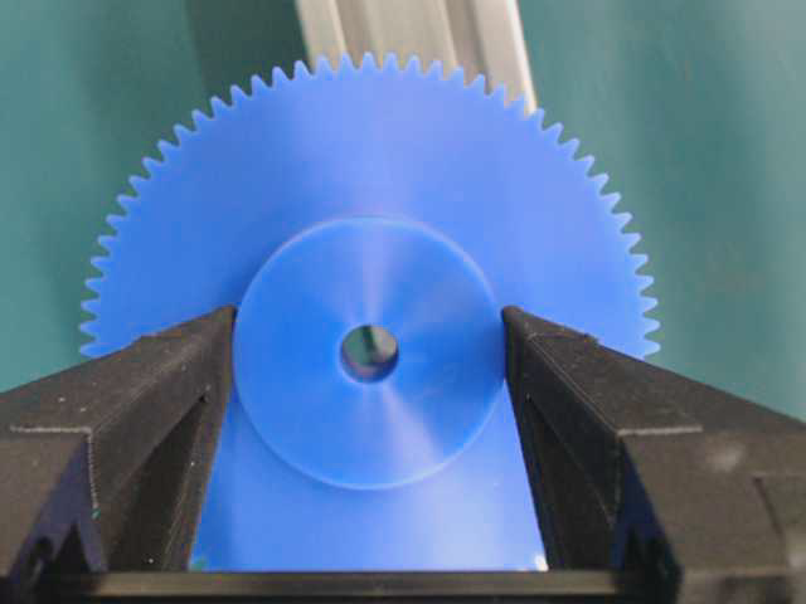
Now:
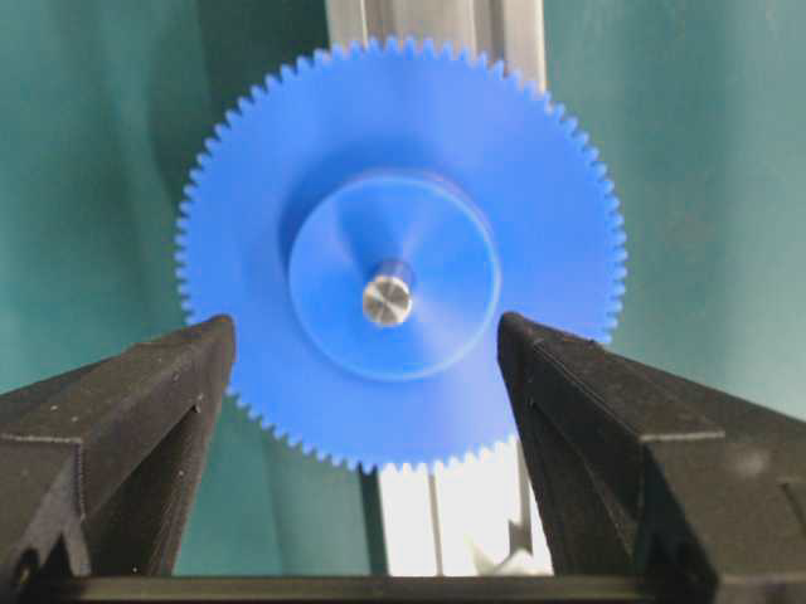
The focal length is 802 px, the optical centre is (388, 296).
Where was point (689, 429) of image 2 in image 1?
on the gripper
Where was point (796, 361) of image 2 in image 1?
out of view
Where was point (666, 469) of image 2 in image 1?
on the gripper
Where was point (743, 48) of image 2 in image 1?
[720, 19]
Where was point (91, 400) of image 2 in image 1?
on the gripper
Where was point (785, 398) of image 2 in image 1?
out of view
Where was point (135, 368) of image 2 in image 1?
on the gripper
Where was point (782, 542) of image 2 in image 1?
on the gripper
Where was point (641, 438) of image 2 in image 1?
on the gripper
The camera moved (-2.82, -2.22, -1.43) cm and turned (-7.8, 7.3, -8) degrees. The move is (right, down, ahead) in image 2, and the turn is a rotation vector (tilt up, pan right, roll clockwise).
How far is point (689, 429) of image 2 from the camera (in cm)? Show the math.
In image 1: it moves with the camera, so can't triangulate
Depth by eye ~ 9.8 cm
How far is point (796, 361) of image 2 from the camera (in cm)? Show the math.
In image 1: out of view, so can't triangulate
Depth by eye ~ 26.9 cm
